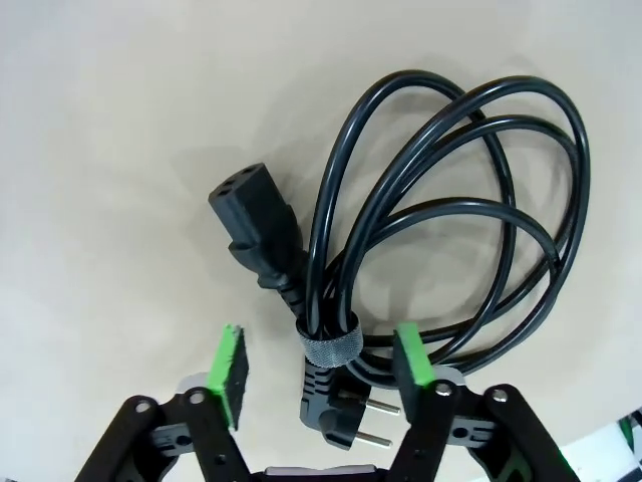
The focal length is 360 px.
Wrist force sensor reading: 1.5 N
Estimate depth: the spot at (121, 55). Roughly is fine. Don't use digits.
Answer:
Four inches.
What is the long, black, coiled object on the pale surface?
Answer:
It is a power cord.
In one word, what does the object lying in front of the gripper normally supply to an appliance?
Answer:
Electricity
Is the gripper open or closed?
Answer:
The gripper is open.
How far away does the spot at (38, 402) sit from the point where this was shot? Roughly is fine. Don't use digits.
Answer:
Seven inches.
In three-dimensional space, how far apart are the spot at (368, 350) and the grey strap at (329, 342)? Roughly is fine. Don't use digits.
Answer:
Two inches.
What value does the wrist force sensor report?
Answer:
The wrist force sensor reports 1.5 N.
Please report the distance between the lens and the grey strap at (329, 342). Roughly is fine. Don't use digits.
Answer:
Five inches.
